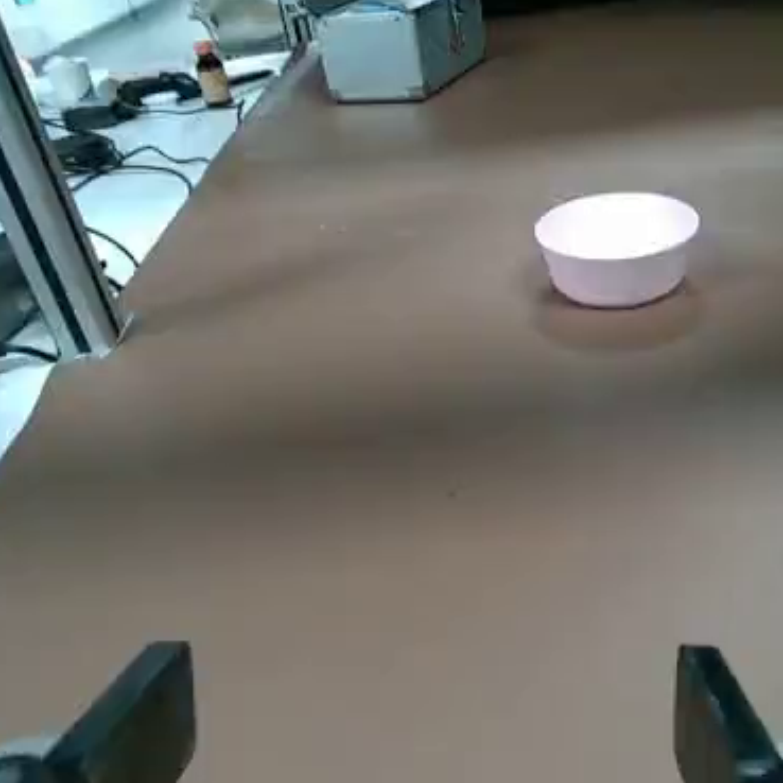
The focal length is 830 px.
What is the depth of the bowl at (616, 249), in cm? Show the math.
True size ≈ 10.1 cm
Opposite edges: (542, 250), (686, 250)
Apparent size = 686 - 542 = 144 px
Depth = focal length · true size / apparent size = 830 · 10.1 / 144 = 58.2 cm
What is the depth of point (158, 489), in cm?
48.8
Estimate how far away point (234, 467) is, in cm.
49.6
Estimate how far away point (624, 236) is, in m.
0.627
